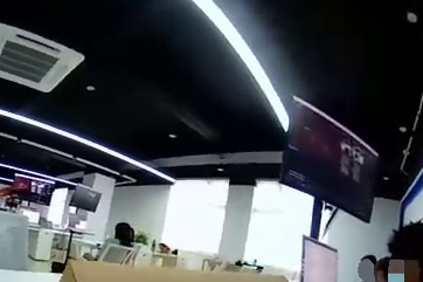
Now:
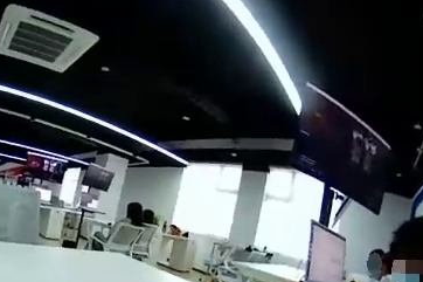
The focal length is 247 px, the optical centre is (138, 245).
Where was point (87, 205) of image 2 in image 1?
[75, 226]
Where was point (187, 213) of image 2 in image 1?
[175, 231]
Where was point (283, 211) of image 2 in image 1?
[272, 224]
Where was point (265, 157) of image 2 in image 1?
[252, 171]
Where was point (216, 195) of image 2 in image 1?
[204, 211]
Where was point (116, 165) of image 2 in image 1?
[103, 185]
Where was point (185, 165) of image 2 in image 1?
[171, 182]
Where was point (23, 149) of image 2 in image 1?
[11, 170]
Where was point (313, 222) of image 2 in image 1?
[305, 237]
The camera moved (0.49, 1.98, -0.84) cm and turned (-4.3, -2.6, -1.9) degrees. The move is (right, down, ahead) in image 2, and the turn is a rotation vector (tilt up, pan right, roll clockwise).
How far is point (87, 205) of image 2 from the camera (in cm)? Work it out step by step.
In image 1: (75, 226)
Lens distortion: small
With the camera's turn undone = (75, 226) rotated by (4.3, 2.6, 1.9) degrees = (87, 206)
Parallax in y = 206 − 205 = 1 px, too small to triangulate
Estimated depth ≈ 396.0 cm
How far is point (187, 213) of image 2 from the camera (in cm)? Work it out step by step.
In image 1: (175, 231)
Lens distortion: small
With the camera's turn undone = (175, 231) rotated by (4.3, 2.6, 1.9) degrees = (188, 214)
Parallax in x = 188 − 187 = 1 px, too small to triangulate
Estimated depth ≈ 593.1 cm
